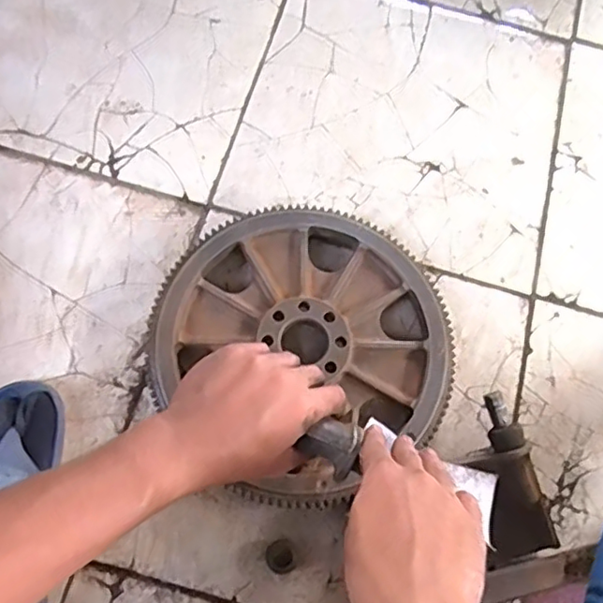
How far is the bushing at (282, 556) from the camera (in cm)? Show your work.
Edges: (280, 538), (280, 575)
Actual size ~ 3.6 cm
Size in pixels = 575 - 538 = 37 px
Focal length ~ 610 px
Distance = focal length * actual size / size in pixels = 610 * 3.6 / 37 = 59.4 cm
